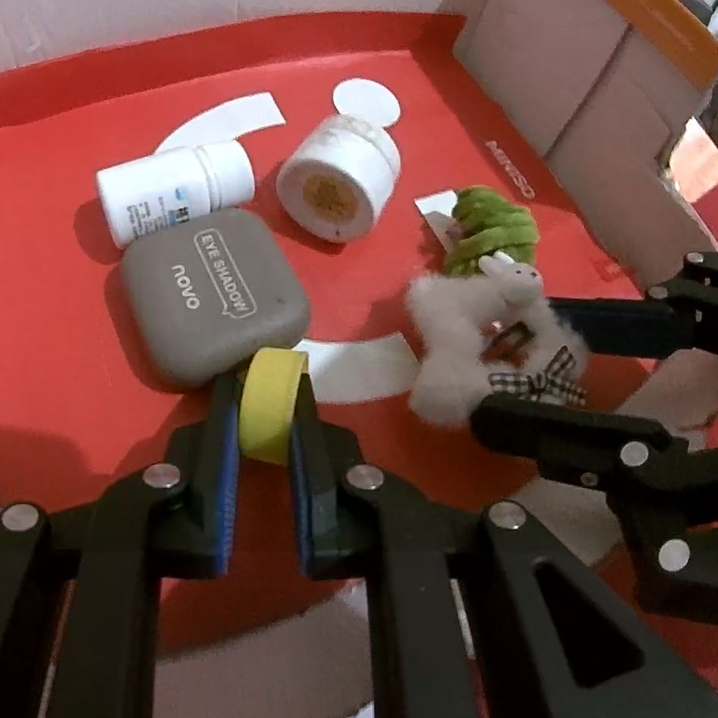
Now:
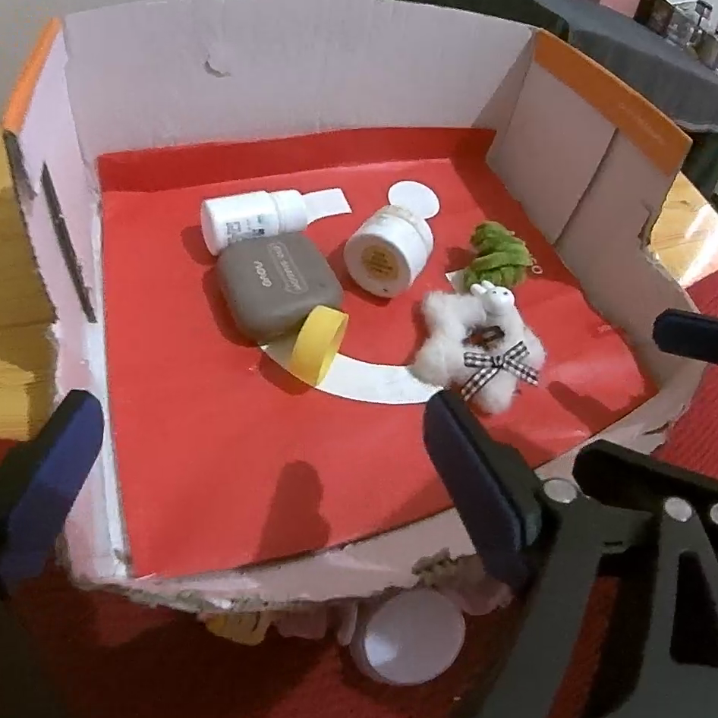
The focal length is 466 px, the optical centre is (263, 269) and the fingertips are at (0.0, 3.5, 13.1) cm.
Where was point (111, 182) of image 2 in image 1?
out of view
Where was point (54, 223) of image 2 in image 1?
out of view
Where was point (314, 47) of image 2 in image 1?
out of view
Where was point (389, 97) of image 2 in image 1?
out of view
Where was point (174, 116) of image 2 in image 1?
[41, 21]
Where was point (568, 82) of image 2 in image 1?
out of view
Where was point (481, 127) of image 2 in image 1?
[448, 12]
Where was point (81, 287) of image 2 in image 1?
out of view
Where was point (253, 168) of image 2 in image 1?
[153, 76]
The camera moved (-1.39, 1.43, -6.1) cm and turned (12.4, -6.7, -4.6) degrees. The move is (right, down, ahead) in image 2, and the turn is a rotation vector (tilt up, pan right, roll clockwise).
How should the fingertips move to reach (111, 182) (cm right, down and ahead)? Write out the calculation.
Same point in image 1: out of view, so can't triangulate
Depth ≈ 24.4 cm
Right of the camera ≈ -8.3 cm
Down from the camera ≈ -4.8 cm
From the fingertips = (right, down, depth) - fingertips = (-8.3, -4.8, 24.4) - (0.0, 3.5, 13.1) = (-8.3, -8.3, 11.3) cm
Would the fingertips close on that exact spot? no
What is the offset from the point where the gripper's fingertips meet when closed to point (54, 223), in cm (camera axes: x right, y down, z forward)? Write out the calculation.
Same point in image 1: out of view, so can't triangulate
Depth ≈ 15.8 cm
Right of the camera ≈ -7.6 cm
Down from the camera ≈ -1.7 cm
From the fingertips = (right, down, depth) - fingertips = (-7.6, -1.7, 15.8) - (0.0, 3.5, 13.1) = (-7.6, -5.2, 2.7) cm
Would the fingertips close on that exact spot? no
